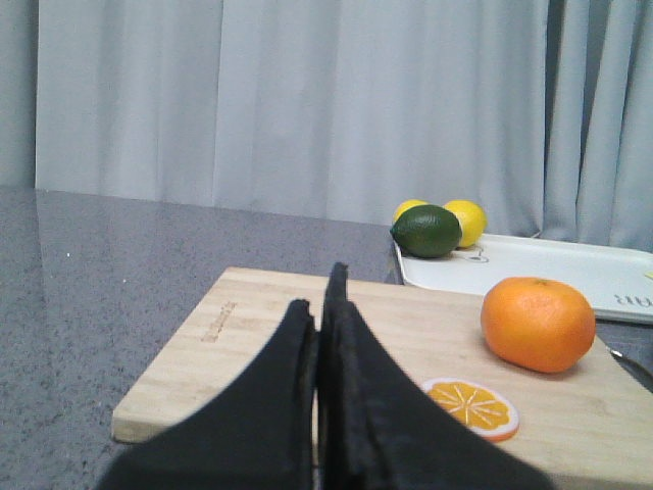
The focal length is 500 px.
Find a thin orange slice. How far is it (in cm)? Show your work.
Location: (470, 406)
Endpoints: (435, 378), (515, 432)
Apparent size = √((515 − 435)² + (432 − 378)²) = 97 px
Physical size ≈ 5.7 cm
Depth = focal length × physical size / apparent size = 500 × 5.7 / 97 = 29.4 cm
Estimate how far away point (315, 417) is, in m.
0.115
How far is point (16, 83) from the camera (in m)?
0.777
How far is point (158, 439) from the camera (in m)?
0.063
